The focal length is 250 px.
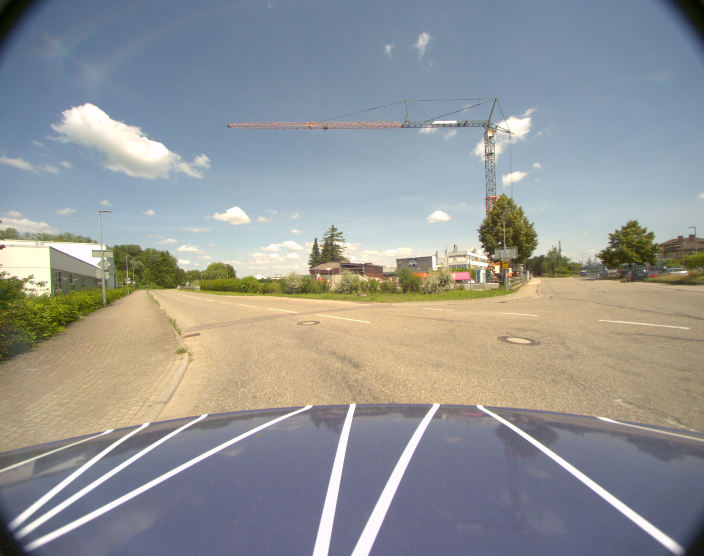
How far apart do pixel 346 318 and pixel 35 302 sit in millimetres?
9161

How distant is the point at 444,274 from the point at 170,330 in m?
17.9

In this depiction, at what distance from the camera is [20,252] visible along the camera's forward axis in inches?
646

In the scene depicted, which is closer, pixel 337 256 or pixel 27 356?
pixel 27 356

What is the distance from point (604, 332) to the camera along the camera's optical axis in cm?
641

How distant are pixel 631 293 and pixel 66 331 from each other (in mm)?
28941

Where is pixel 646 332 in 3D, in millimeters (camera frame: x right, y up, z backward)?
(7476, -1311, -6311)

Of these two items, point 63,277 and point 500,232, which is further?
point 500,232

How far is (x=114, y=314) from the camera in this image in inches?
532

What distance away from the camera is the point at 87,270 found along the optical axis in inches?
1122

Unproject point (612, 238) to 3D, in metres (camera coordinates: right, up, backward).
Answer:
(44.34, 7.17, -42.32)

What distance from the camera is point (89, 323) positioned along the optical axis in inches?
404

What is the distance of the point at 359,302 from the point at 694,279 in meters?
24.3

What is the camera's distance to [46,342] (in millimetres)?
6639

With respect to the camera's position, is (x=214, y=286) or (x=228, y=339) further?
(x=214, y=286)

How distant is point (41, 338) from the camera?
656 centimetres

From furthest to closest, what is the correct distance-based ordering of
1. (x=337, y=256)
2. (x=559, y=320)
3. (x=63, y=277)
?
(x=337, y=256) → (x=63, y=277) → (x=559, y=320)

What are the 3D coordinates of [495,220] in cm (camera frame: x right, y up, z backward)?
(1764, 750, -3072)

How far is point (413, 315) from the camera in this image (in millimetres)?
10561

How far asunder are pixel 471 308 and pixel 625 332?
607 cm

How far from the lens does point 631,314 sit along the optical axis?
8982 mm

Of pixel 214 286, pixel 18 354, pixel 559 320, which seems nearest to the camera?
pixel 18 354

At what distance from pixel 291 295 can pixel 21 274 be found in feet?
60.4
